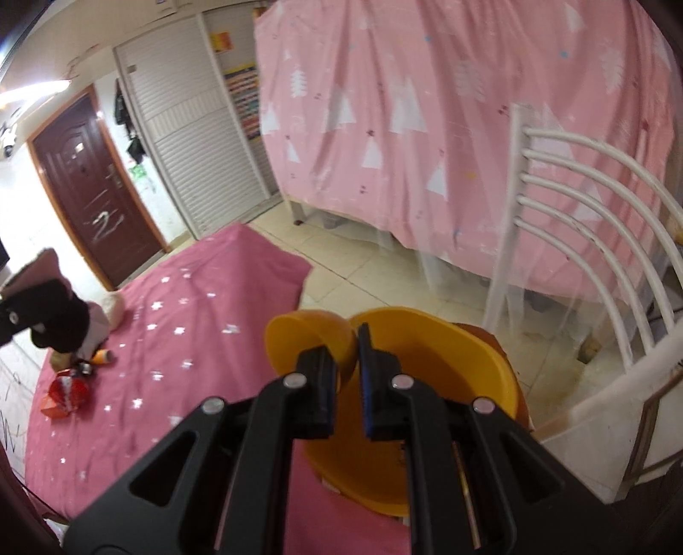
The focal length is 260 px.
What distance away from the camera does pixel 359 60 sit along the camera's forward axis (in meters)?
0.809

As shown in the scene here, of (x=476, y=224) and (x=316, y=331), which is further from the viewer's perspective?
(x=476, y=224)

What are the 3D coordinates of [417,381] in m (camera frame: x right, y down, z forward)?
(0.023, 0.037, 0.079)

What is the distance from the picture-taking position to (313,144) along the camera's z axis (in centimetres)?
123.6

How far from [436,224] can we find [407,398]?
3.003 ft

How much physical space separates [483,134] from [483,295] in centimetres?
65.3

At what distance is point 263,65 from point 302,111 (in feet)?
1.675

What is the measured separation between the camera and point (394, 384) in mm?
77

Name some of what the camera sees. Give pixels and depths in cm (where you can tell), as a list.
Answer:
- white chair [589, 239]
- yellow bin [440, 384]
- small orange bowl [310, 342]: 10.4 cm

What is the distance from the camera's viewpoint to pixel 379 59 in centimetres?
76.6

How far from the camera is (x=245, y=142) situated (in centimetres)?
188.5

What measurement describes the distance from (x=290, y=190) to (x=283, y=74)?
2.491 feet

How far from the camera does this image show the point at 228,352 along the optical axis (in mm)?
183

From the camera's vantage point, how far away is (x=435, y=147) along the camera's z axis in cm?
78.5

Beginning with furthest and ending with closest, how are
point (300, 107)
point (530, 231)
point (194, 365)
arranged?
point (300, 107) > point (530, 231) > point (194, 365)

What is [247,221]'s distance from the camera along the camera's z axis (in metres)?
2.182

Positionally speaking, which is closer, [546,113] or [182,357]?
[182,357]

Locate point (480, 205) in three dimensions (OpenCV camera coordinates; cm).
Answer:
(44.0, -21.0, 77.3)
